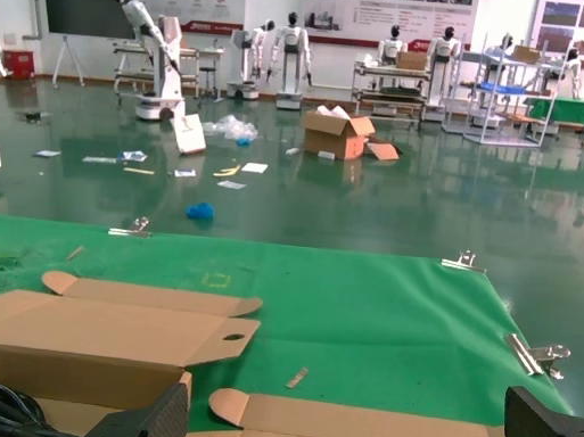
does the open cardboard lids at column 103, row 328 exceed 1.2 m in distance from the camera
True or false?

False

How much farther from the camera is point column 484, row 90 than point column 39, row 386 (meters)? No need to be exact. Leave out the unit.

5.2

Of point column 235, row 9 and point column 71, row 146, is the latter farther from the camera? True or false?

False

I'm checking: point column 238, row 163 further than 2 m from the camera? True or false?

True

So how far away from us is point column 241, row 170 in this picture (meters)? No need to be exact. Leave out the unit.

3.8

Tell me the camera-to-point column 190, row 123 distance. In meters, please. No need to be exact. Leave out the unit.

4.2

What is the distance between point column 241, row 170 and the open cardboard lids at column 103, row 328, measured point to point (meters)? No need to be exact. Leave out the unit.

3.4

